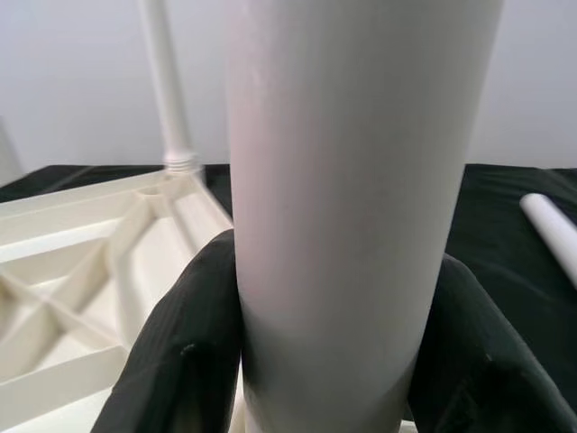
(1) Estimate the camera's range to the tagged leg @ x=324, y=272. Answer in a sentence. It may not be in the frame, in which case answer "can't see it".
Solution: can't see it
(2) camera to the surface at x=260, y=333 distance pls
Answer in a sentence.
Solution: It's 6.4 centimetres away.
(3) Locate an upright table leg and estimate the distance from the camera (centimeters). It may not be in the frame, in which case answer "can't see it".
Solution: x=360, y=181, 5.1 centimetres
